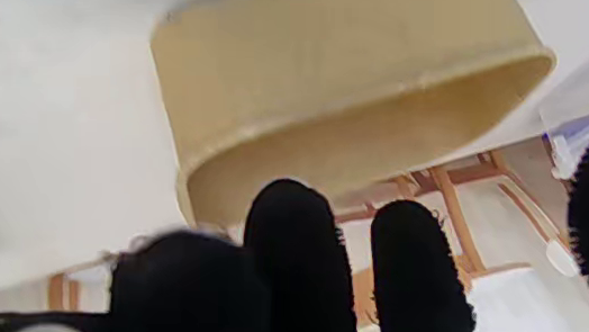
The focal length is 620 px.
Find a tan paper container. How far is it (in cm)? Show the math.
Position in the image: (340, 72)
Endpoints: (171, 126), (528, 24)
Size in the image = √((528 - 171)² + (126 - 24)²) = 371 px
Physical size ≈ 14.3 cm
Depth = focal length · physical size / size in the image = 620 · 14.3 / 371 = 23.9 cm
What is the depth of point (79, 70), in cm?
23.5
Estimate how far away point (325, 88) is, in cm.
21.5
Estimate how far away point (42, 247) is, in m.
0.40
